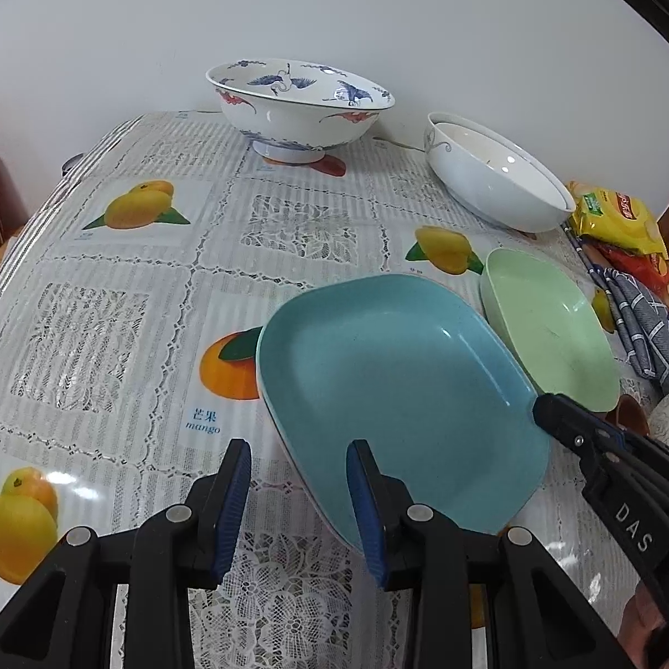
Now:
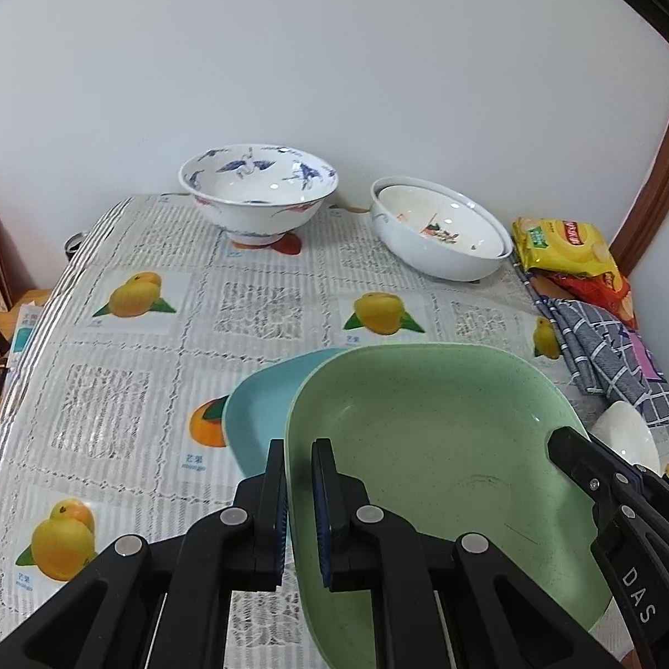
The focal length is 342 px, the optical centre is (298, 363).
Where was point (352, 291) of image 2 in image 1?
[409, 221]
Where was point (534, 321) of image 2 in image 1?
[592, 288]
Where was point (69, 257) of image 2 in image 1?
[65, 174]
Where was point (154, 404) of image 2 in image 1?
[152, 335]
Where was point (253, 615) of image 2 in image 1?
[284, 644]
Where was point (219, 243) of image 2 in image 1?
[247, 157]
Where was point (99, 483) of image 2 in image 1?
[67, 446]
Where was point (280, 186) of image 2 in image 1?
hidden
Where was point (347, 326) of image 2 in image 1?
[409, 256]
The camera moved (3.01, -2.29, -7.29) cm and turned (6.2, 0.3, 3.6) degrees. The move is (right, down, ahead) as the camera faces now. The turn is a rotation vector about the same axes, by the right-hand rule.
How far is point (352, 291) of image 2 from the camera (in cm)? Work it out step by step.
In image 1: (409, 221)
Lens distortion: too large to triangulate
Estimated depth ≈ 34.9 cm
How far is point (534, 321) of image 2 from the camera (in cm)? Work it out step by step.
In image 1: (592, 288)
Lens distortion: too large to triangulate
Estimated depth ≈ 36.3 cm
